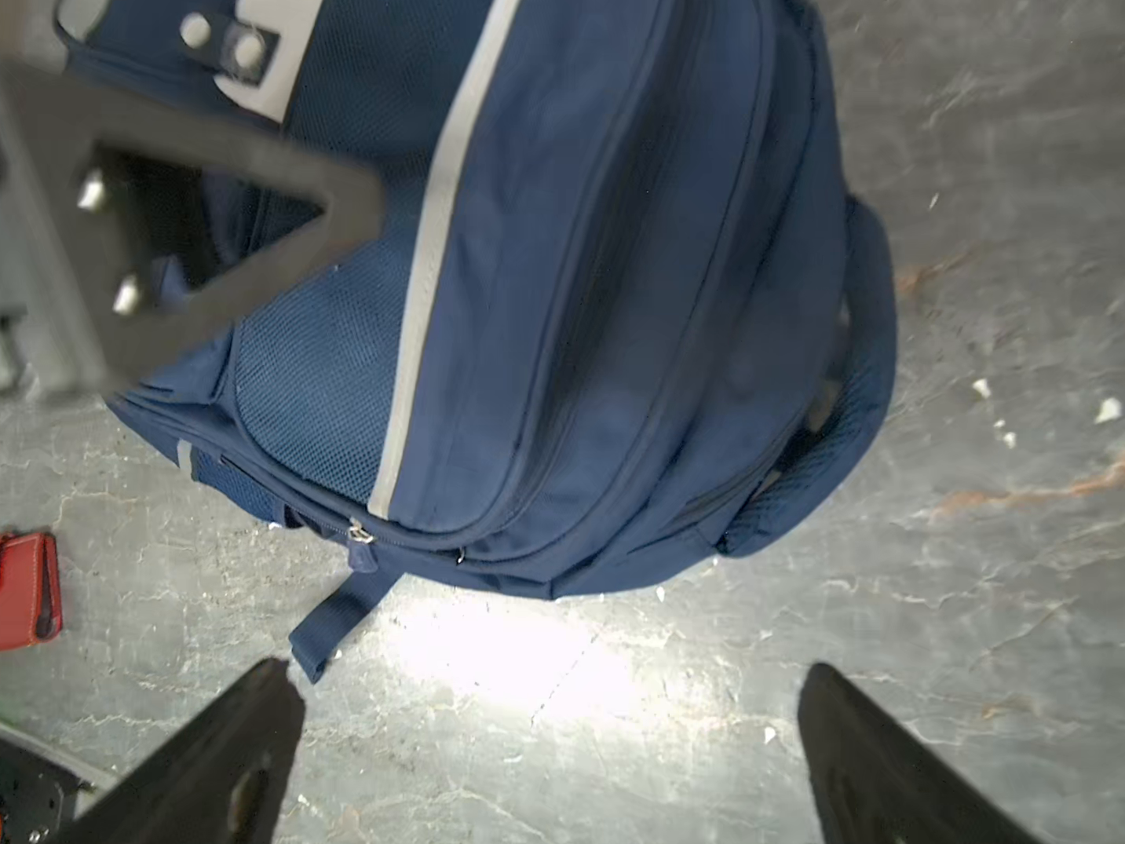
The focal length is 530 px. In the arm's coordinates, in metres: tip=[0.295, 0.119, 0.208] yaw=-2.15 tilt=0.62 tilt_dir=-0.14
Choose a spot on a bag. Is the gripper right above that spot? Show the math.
Bag: at (600, 279)
Going straight down, the gripper lands at: (633, 539)
Gap right in the image ~ -0.003 m
Gap up in the image ~ 0.090 m
Image right, in the arm's axes = (cos(yaw), sin(yaw)) = (cos(-2.15), sin(-2.15)) = (-0.547, -0.837)
Image up, in the arm's axes = (-sin(yaw), cos(yaw)) = (0.837, -0.547)
Move = gap right * image right + gap up * image up = -0.003 * (-0.547, -0.837) + 0.090 * (0.837, -0.547) = (0.077, -0.047) m
Target = tip + move = (0.295, 0.119) + (0.077, -0.047) = (0.372, 0.072) m
Distance to move = sqrt(0.077**2 + (-0.047)**2) = 0.090 m
Lined up (within 0.02 m)? 0.090 >= 0.02, so no
